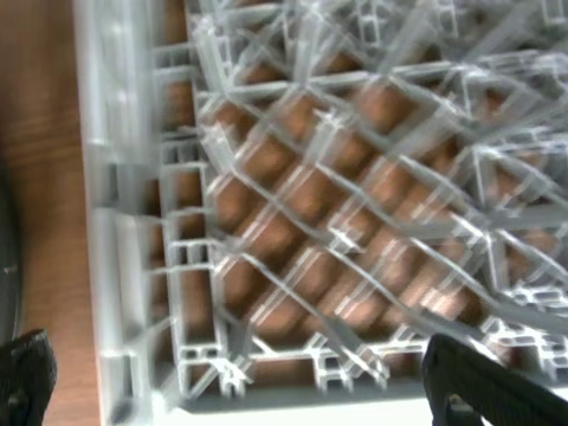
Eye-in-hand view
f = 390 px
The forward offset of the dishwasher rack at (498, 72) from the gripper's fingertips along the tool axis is 19 cm.
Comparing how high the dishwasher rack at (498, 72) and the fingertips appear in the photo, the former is higher.
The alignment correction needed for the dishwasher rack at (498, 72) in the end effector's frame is 17 cm right and 5 cm up.
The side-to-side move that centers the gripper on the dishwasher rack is 17 cm right.
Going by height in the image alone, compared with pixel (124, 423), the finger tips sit higher.
